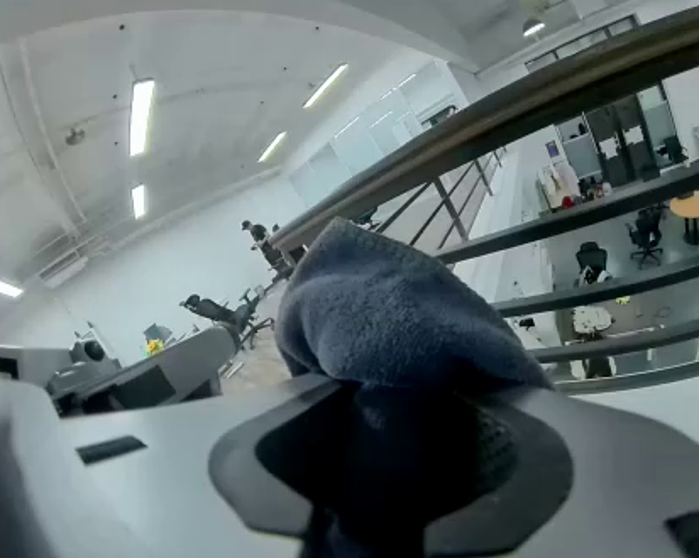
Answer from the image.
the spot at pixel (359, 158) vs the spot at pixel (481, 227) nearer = spot at pixel (481, 227)
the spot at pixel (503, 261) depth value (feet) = 5
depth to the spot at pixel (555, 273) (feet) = 16
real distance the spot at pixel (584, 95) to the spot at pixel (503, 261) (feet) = 5
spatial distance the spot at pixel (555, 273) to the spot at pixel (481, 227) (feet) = 14
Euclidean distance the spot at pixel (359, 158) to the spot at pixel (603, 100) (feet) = 21
